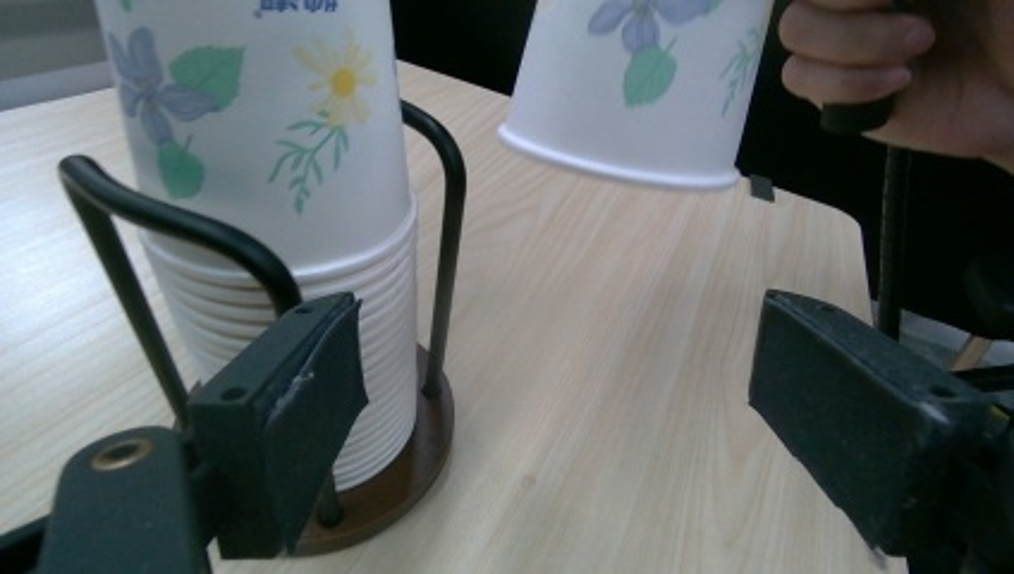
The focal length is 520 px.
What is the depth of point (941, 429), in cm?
6.0
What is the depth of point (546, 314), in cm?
29.6
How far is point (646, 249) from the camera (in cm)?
36.5
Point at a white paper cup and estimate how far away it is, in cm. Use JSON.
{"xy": [639, 68], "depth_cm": 12.1}
